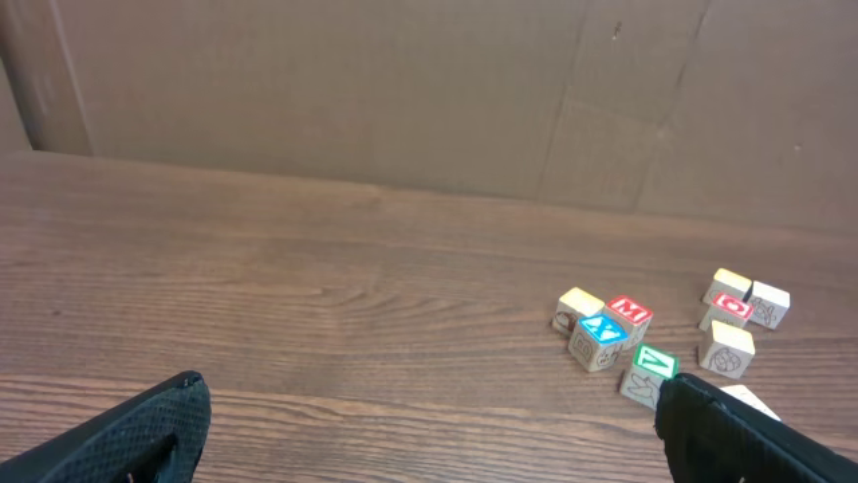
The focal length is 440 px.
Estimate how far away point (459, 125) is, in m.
0.583
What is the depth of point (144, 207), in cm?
48.5
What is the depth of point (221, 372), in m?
0.300
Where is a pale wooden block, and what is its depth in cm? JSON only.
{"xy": [725, 353], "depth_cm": 34.7}
